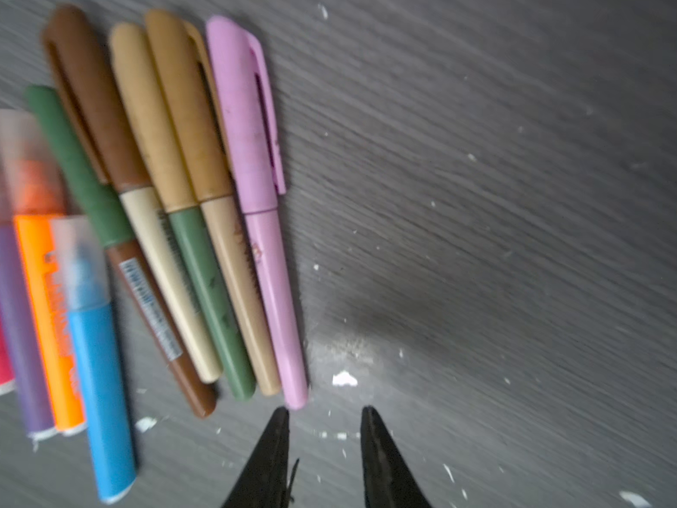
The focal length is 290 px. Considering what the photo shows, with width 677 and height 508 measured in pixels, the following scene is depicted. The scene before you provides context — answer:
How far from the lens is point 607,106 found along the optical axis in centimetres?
9.9

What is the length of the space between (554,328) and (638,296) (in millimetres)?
29

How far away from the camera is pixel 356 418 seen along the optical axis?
5.22 inches

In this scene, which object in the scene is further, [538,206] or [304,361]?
[304,361]

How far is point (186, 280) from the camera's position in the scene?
115 millimetres

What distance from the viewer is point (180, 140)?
0.100m

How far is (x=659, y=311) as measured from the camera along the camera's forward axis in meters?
0.112

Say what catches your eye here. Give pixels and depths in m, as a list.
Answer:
- lilac pen [265,263]: 0.108 m

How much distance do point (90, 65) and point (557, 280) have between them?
18.2 centimetres

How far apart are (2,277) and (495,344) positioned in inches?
8.06

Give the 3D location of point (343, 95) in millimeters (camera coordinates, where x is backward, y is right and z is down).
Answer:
(-103, 1, -52)

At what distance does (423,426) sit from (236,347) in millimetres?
89

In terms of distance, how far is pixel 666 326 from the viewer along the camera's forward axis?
11.3 centimetres

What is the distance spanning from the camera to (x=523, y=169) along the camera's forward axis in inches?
4.11

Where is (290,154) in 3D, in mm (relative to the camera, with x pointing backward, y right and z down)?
(-109, -19, -35)

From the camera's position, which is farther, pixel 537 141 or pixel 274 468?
pixel 537 141

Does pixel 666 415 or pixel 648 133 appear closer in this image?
pixel 648 133

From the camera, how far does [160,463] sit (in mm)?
148
